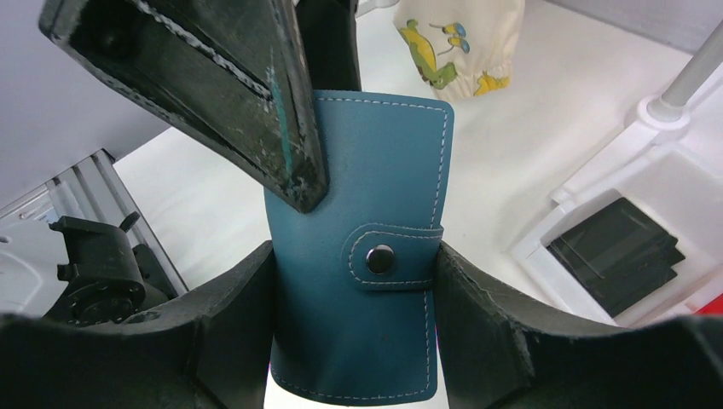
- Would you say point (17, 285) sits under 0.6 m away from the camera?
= yes
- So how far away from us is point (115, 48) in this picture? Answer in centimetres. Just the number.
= 10.2
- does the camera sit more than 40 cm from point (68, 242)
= no
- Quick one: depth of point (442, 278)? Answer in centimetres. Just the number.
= 12.2
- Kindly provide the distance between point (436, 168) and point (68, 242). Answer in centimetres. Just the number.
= 30.5
